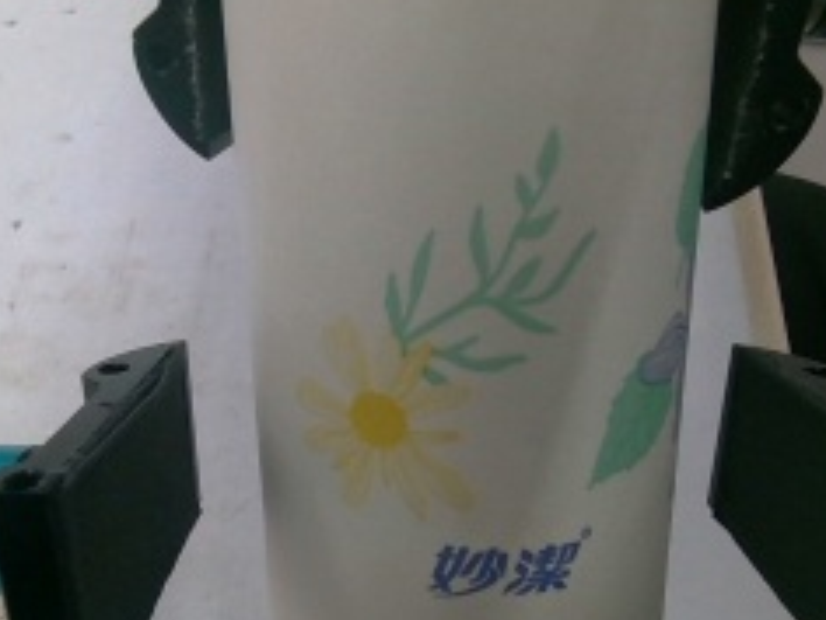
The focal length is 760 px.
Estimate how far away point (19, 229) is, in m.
0.212
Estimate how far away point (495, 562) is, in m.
0.078
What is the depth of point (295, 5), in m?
0.068
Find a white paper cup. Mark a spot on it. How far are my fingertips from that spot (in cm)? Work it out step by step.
Where the fingertips would meet: at (453, 431), depth ≈ 11.4 cm
White paper cup: at (474, 92), depth ≈ 5.3 cm
Forward = object depth − fingertip depth = 5.3 − 11.4 = -6.1 cm
Right of the fingertips ≈ -0.4 cm
Down from the fingertips ≈ -2.8 cm
Total distance = √(forward² + right² + down²) = √((-6.1)² + (-0.4)² + (-2.8)²) = 6.7 cm
